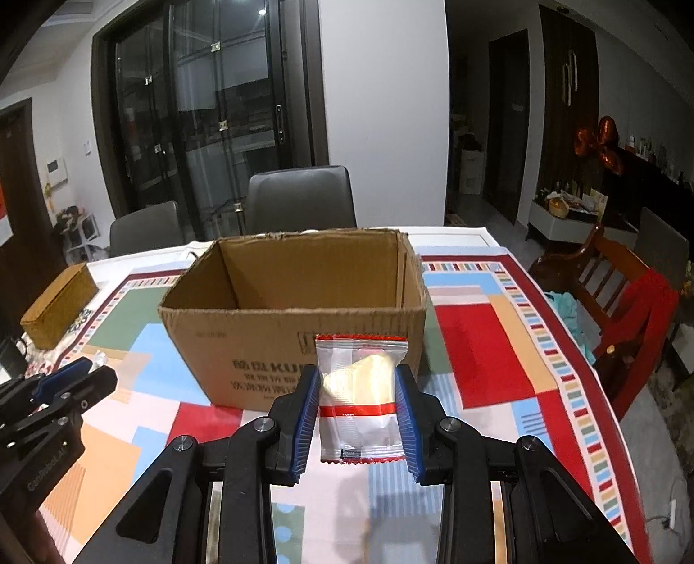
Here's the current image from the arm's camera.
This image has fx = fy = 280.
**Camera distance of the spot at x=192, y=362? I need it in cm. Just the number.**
23.8

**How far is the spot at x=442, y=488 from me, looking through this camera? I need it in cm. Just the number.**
19.7

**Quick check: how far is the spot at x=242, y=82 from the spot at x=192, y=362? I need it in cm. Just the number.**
150.6

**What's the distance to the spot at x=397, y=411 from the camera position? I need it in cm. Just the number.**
10.0

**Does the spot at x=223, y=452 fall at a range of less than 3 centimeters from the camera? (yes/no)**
no

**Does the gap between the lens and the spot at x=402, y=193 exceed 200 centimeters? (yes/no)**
no

